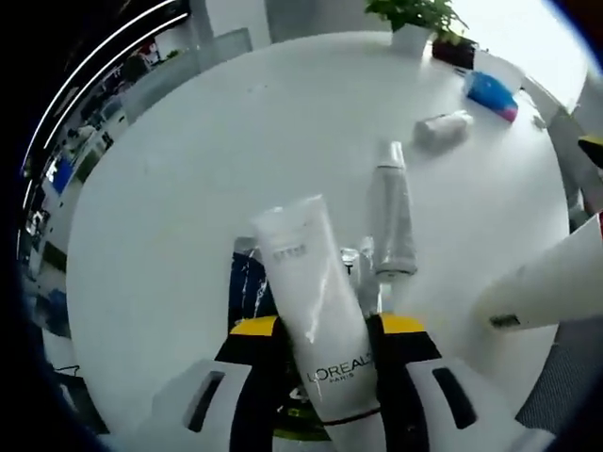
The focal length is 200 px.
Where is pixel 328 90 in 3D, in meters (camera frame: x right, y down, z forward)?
(0.010, -0.226, 0.263)

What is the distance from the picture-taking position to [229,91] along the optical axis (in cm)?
31.0

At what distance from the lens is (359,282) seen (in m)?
0.14

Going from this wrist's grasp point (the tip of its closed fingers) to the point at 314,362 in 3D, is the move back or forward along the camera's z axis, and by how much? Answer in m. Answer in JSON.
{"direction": "back", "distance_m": 0.037}

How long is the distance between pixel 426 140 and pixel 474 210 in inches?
3.67

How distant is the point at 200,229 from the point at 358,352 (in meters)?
0.17

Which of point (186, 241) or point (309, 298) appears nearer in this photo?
point (309, 298)

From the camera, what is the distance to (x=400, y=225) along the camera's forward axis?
121mm

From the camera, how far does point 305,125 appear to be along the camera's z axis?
21.9cm

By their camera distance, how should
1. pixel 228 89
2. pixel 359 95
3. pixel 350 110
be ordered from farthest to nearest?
pixel 228 89
pixel 359 95
pixel 350 110

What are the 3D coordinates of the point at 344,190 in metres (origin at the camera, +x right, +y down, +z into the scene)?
(0.019, -0.036, 0.171)

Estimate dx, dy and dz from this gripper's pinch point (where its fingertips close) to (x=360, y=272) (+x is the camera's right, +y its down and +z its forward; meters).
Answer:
(0.030, -0.021, 0.014)

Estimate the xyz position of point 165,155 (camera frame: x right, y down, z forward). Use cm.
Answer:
(-25.5, -12.3, 23.2)

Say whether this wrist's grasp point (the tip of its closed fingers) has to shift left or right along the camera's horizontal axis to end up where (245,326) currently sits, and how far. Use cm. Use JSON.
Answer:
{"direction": "left", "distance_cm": 3.7}

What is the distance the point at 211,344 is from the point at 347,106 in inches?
12.16

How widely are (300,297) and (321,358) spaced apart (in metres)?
0.04

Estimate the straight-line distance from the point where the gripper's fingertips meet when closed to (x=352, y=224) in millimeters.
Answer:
70

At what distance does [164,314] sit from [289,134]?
234 mm

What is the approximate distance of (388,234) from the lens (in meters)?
0.12

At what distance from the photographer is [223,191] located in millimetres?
182

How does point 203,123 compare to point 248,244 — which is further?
point 203,123

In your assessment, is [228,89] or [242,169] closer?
[242,169]

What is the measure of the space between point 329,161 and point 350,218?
0.07 meters

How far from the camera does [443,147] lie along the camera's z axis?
7.65 inches

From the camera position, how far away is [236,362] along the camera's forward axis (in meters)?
0.06

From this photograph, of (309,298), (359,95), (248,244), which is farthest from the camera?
(359,95)

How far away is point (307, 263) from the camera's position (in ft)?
0.36
